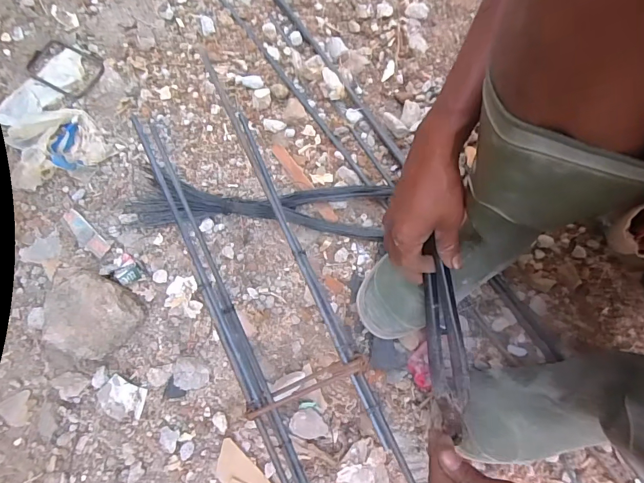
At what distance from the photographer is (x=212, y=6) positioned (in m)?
0.632

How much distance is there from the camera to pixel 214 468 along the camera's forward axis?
19.15 inches

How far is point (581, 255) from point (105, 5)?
80.9 centimetres

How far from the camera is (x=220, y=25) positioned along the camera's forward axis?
0.622m

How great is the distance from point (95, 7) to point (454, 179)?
0.633 metres

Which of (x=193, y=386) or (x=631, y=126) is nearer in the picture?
(x=631, y=126)

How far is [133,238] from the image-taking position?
0.547 meters

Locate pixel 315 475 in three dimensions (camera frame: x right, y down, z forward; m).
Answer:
(-0.008, 0.284, 0.481)

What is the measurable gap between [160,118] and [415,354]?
1.626 feet

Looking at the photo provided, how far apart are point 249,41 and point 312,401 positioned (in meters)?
0.540

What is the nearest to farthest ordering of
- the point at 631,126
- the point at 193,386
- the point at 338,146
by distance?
1. the point at 631,126
2. the point at 193,386
3. the point at 338,146

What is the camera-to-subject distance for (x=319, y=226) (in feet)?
1.771

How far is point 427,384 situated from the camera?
1.674ft

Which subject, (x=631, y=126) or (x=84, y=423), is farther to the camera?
(x=84, y=423)

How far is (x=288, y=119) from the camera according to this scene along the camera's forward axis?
58.7 centimetres

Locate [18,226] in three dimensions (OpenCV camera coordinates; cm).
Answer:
(-43.0, -2.1, 56.0)

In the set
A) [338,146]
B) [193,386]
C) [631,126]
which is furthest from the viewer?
[338,146]

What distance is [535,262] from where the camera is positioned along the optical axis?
0.547 meters

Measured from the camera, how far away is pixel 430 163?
1.200 feet

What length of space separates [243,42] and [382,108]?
242mm

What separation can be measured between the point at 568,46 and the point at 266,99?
1.562 ft

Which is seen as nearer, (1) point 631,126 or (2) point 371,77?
(1) point 631,126

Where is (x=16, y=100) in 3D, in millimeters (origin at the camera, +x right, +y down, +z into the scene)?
(-449, -207, 582)
